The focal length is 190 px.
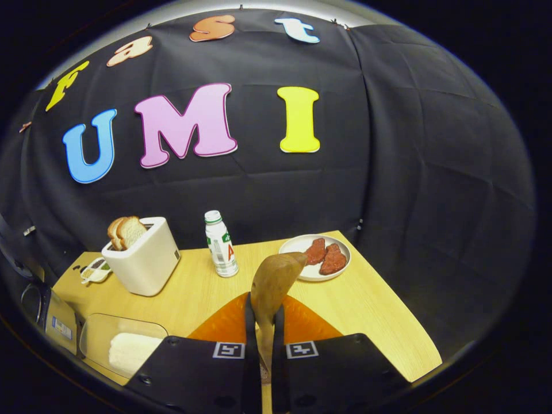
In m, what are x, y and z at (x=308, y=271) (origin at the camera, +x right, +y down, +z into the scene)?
(0.088, 0.191, 0.452)

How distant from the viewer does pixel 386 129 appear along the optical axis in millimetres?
654

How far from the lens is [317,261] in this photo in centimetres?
47.8

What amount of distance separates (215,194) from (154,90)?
53.9 cm

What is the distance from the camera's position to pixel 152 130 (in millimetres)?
494

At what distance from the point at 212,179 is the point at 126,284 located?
48.9cm

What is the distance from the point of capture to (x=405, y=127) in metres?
0.582

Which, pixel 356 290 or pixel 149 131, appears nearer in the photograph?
pixel 356 290

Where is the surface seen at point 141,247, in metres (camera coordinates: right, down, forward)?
(-0.317, 0.108, 0.343)

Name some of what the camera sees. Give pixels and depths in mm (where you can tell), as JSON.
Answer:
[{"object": "bottle", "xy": [221, 244], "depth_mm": 425}, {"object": "clear rice container", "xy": [123, 342]}, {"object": "wooden spoon", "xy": [270, 288], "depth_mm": 100}]

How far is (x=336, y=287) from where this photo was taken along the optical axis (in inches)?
15.12

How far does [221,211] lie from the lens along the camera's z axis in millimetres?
674

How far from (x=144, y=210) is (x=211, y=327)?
2.281 ft

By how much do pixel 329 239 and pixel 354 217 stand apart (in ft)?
1.274

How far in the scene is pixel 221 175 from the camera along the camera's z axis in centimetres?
62.9

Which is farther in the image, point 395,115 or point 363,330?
point 395,115

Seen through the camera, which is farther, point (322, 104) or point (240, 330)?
point (322, 104)

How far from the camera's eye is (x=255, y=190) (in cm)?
68.3
